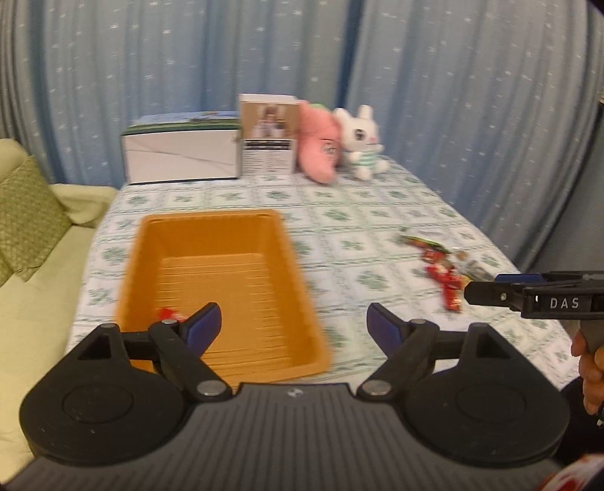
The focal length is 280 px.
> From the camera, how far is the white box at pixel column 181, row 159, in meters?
0.580 meters
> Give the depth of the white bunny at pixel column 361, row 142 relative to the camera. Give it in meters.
0.654 meters
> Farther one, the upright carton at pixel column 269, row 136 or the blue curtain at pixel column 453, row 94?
the blue curtain
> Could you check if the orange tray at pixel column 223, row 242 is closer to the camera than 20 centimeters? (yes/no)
no
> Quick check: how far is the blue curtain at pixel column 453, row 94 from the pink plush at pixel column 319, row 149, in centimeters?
61.1 centimeters
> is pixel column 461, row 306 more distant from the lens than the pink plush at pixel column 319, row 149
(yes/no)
no
